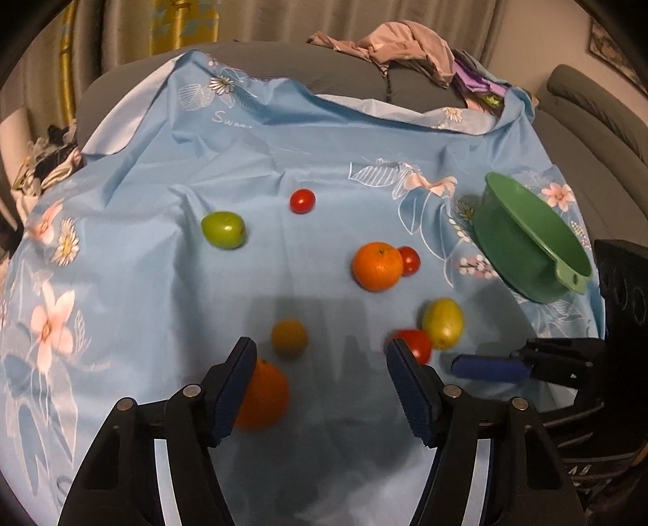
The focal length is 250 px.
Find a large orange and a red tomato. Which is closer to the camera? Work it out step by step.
Large orange: pixel (376, 265), depth ≈ 18.9 cm
Red tomato: pixel (302, 201), depth ≈ 25.0 cm
Compare the depths: 18.9 < 25.0
Closer to the camera: large orange
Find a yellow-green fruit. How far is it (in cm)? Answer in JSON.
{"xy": [442, 318], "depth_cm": 16.6}
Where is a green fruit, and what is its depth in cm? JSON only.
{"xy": [223, 229], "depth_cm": 19.9}
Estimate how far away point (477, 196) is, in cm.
37.3
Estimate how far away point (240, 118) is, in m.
0.415
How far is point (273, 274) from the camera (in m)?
0.207
